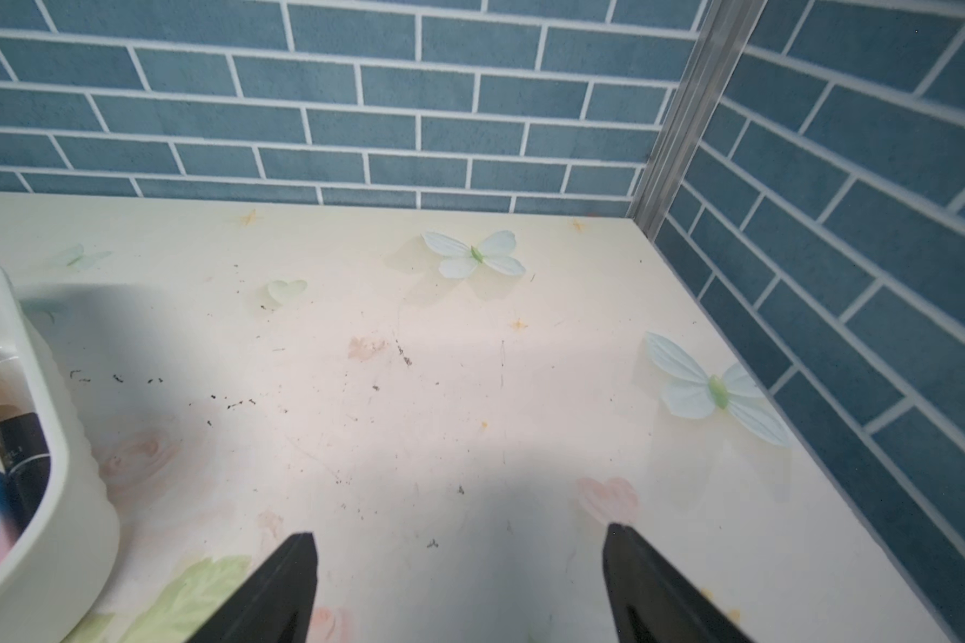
Aligning with the white storage box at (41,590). Lateral correction? Vertical correction in inches?
Left 6.3 inches / down 2.2 inches.

Camera-to-white storage box range in inches?
Around 5.5 inches.

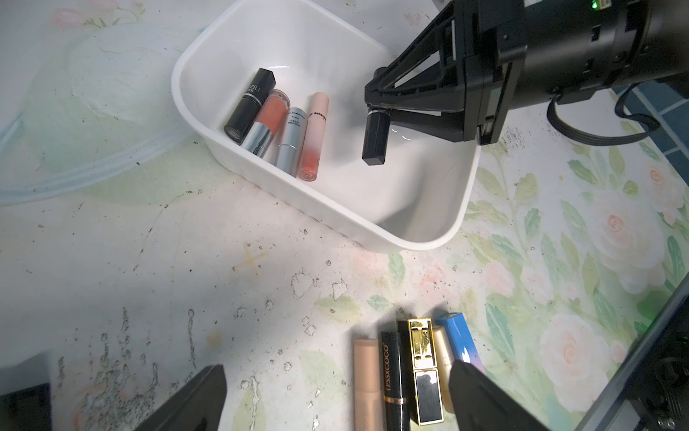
Camera-to-shallow white plastic storage box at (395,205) range in inches?
Around 10.2 inches.

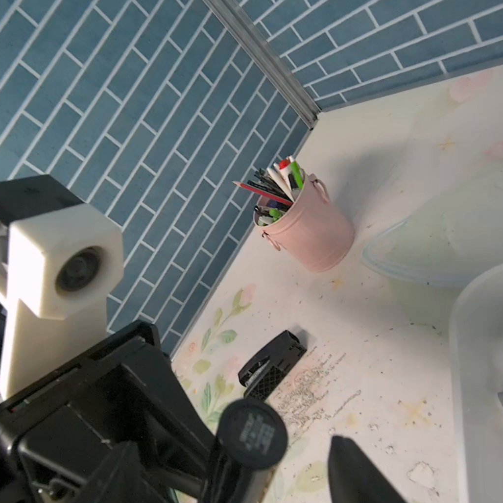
Camera-to-pink pen cup range in inches?
Around 17.6 inches.

